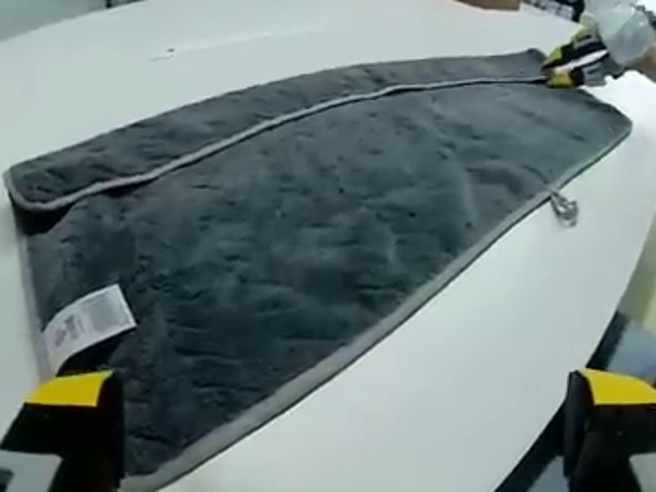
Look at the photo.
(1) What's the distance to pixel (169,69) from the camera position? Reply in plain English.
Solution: Looking through the camera, pixel (169,69) is about 43.4 cm away.
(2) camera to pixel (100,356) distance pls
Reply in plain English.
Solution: The depth at pixel (100,356) is 15.7 cm.
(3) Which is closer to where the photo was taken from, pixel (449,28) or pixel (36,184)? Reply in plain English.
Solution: Of pixel (449,28) and pixel (36,184), the one in front from the camera's view is pixel (36,184).
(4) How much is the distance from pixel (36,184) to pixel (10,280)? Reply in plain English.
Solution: The real-world distance between pixel (36,184) and pixel (10,280) is approximately 6.7 cm.
